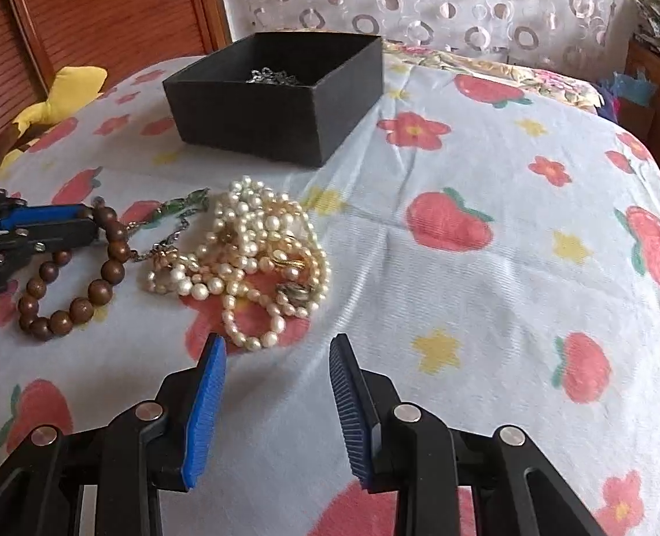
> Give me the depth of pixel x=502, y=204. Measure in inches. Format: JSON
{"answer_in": 7.7}
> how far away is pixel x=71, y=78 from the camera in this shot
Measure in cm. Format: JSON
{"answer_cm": 50.0}
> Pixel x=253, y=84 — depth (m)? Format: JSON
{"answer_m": 0.187}
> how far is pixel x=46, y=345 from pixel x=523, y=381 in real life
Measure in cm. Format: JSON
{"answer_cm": 23.2}
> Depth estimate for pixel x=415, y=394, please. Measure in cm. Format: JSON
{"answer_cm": 13.0}
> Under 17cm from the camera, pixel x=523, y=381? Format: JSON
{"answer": true}
